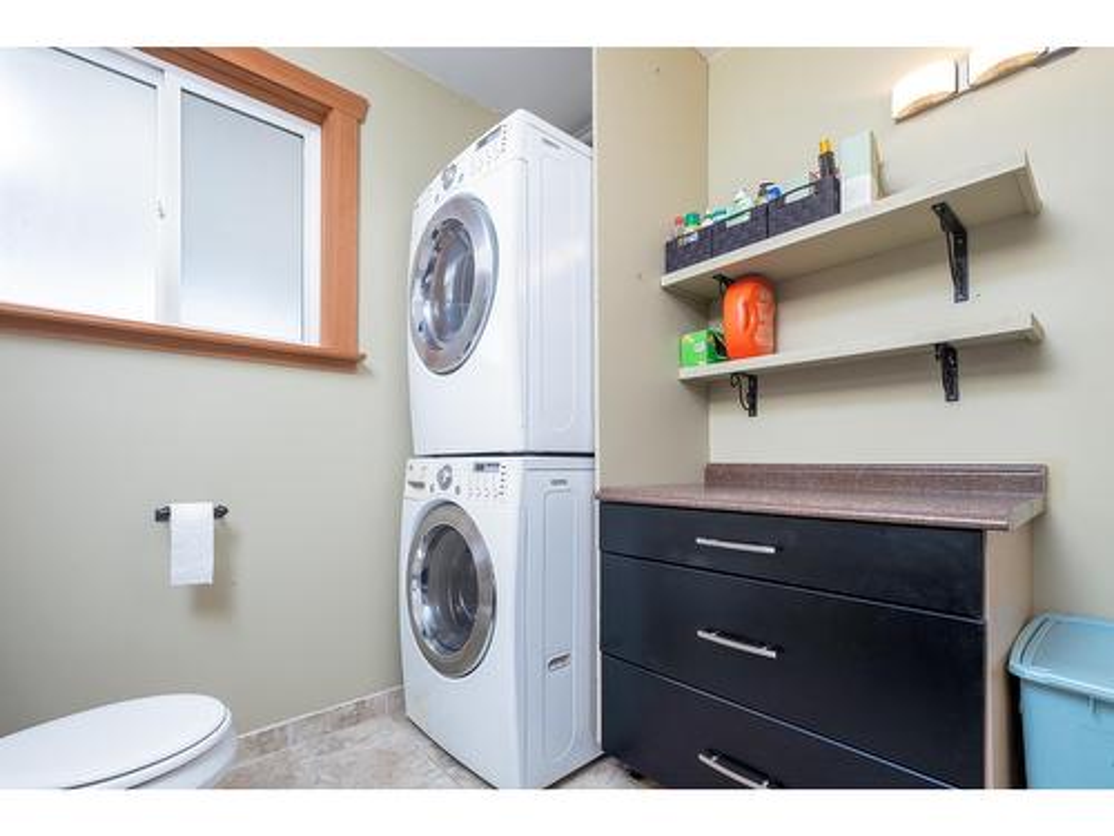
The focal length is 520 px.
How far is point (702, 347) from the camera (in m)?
1.715
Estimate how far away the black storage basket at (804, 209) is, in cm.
142.9
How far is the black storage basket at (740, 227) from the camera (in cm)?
155.3
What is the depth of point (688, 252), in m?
1.656
